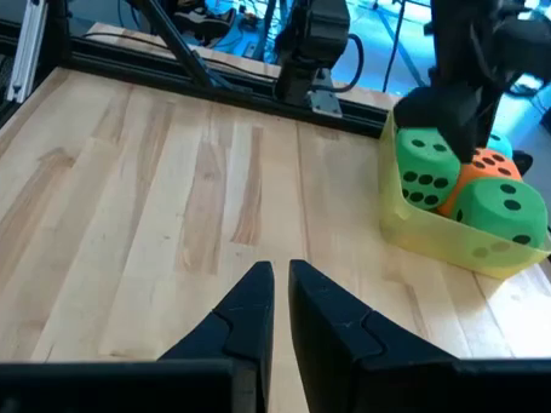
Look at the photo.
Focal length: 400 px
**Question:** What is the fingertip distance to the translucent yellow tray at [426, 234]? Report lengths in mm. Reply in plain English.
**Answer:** The gap between the jaw tips and the translucent yellow tray is about 394 millimetres.

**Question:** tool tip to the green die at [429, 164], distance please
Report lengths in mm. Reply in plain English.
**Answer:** Measured at the fingertips, my distance to the green die at [429, 164] is 426 millimetres.

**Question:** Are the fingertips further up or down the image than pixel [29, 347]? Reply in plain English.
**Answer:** The fingertips are further up in the image.

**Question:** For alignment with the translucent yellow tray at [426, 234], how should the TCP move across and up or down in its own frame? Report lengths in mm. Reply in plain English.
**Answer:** Aligning the claw with the translucent yellow tray at [426, 234] in the tool frame takes 192 millimetres right and 123 millimetres down.

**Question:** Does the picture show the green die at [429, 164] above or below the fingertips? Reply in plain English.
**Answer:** In the picture, the green die at [429, 164] is above the fingertips.

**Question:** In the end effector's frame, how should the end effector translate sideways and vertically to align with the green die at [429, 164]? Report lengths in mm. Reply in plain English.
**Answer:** To line the gripper up with the green die at [429, 164] in its own frame, it should move 204 millimetres right and 52 millimetres down.

